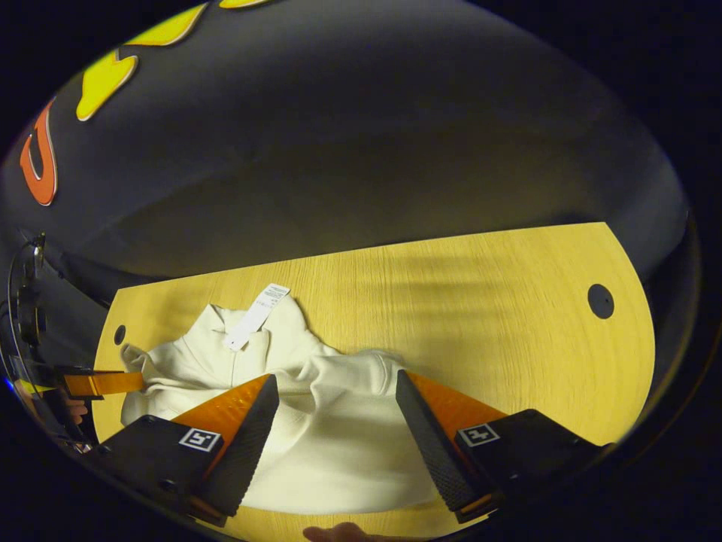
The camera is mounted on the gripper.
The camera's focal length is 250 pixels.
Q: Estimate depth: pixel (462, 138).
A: Close to 19.2 cm.
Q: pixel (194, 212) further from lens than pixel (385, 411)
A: Yes.
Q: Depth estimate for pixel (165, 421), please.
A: Around 5.4 cm.
